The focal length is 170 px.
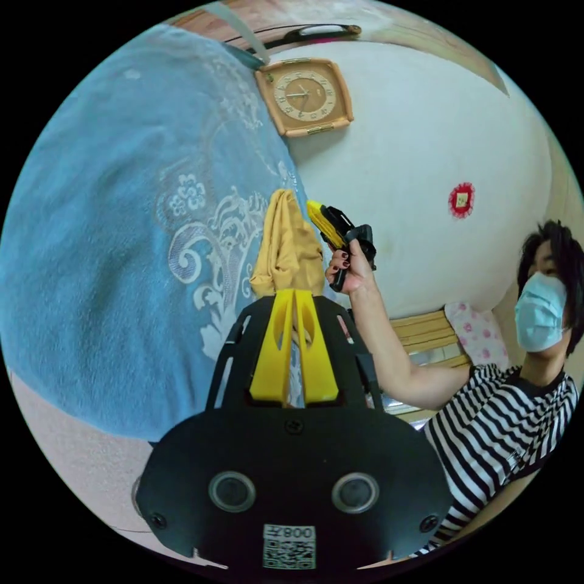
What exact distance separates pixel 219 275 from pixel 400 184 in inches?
45.39

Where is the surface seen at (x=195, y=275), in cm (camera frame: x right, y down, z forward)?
(-9.2, -2.0, 14.4)

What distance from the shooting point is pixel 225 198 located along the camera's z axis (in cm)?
19.8

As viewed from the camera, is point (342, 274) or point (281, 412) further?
point (342, 274)

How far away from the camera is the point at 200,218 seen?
15.3 centimetres

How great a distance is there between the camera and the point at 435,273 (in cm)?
134.0

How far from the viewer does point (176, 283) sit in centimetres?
12.2

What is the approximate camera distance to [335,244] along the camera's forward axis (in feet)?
1.146

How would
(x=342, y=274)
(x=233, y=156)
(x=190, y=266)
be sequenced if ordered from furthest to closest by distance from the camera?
(x=342, y=274)
(x=233, y=156)
(x=190, y=266)

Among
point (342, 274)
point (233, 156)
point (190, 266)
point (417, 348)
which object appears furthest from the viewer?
point (417, 348)

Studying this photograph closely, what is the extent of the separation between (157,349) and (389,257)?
4.915 feet

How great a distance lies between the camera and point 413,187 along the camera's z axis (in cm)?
77.4

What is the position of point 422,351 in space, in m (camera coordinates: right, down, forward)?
(1.524, 0.657, 1.626)

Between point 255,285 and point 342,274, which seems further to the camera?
point 342,274

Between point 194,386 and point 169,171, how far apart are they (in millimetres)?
195

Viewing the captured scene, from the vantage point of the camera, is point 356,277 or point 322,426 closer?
point 322,426

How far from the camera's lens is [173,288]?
0.389 ft

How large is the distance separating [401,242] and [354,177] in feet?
2.082

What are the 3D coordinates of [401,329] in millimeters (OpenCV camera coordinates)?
(1347, 413, 1882)

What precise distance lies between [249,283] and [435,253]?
64.17 inches

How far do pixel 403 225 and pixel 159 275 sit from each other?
1355 mm

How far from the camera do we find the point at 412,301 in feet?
5.659

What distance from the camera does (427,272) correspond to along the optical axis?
4.415ft
